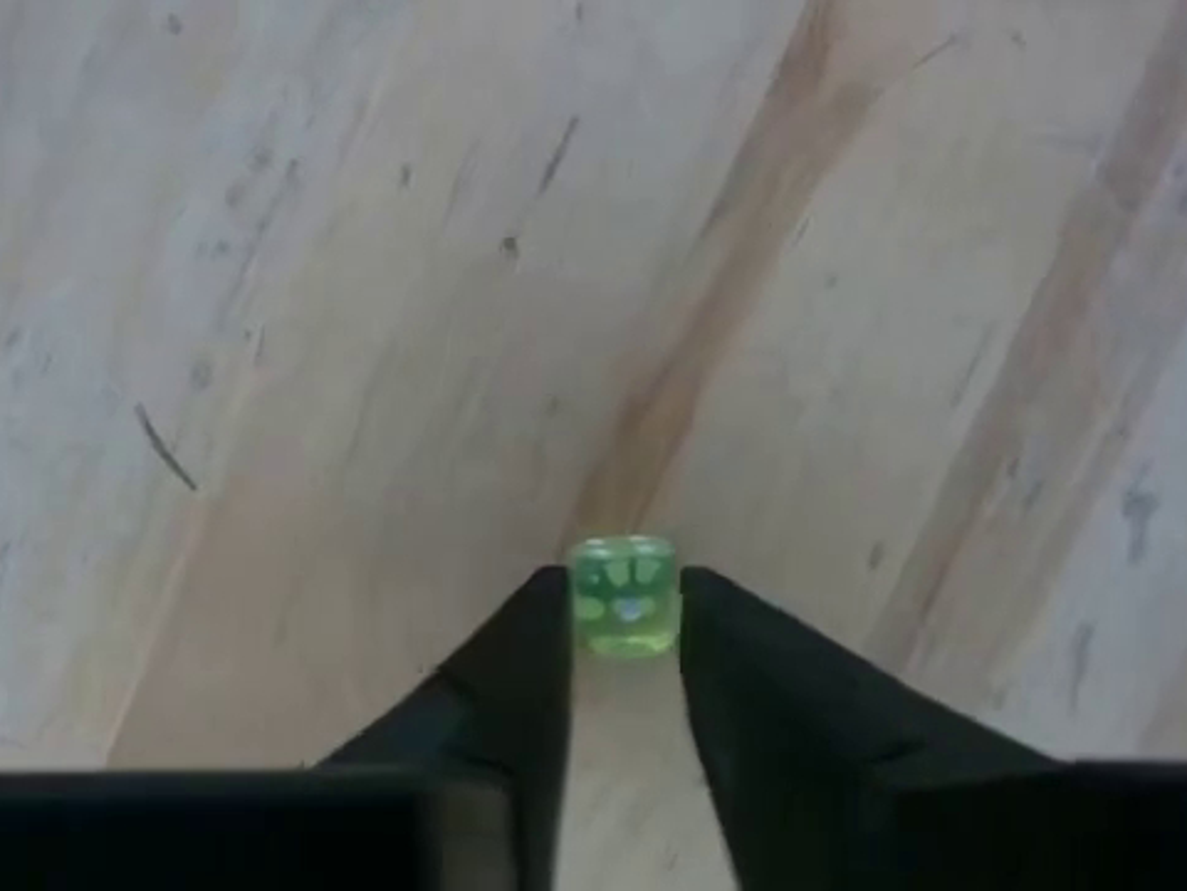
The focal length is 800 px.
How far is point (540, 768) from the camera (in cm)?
7.1
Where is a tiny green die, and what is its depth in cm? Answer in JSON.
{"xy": [621, 590], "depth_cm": 10.7}
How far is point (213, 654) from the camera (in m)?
0.11
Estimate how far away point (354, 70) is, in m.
0.10
